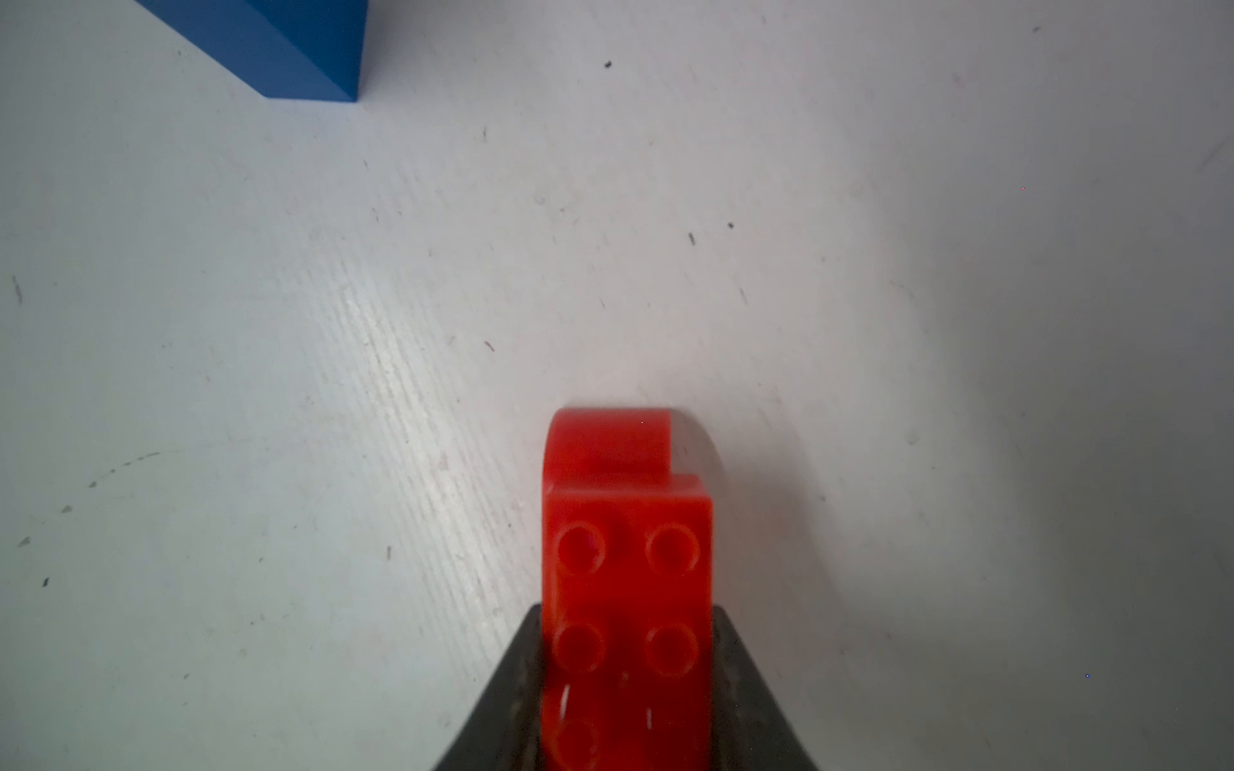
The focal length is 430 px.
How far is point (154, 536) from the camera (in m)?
0.136
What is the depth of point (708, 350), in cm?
12.2
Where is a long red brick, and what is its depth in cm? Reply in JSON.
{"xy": [627, 556], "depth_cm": 7.8}
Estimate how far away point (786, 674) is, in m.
0.119
